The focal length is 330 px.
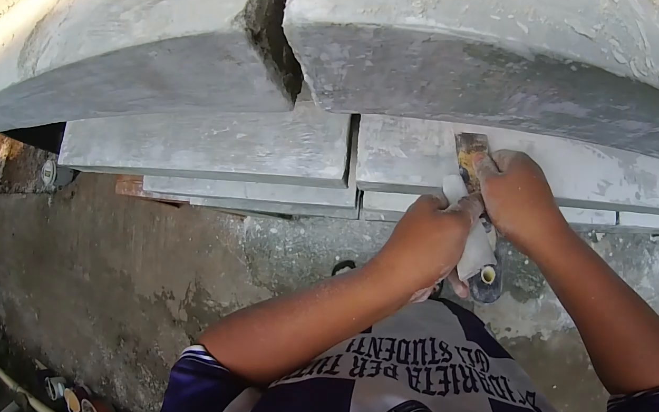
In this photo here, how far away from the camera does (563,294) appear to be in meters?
0.227

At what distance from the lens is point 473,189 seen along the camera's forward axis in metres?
0.300

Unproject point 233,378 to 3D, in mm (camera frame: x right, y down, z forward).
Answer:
(-95, 160, 264)

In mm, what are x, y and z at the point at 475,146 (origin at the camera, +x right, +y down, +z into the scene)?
(160, -66, 328)

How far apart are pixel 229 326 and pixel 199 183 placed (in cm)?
46.0

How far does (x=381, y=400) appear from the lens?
215 millimetres

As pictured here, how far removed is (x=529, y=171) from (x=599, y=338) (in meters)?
0.173

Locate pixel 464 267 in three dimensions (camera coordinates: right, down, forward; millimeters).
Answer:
(108, 51, 242)

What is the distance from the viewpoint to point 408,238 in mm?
254

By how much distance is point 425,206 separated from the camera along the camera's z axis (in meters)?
0.265

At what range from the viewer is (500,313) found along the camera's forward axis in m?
1.298

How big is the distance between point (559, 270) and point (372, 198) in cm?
43.3

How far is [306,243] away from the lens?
1448 millimetres

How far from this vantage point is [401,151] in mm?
349

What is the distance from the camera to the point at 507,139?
1.090 ft

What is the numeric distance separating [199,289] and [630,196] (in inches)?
68.06

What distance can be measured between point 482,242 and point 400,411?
153mm
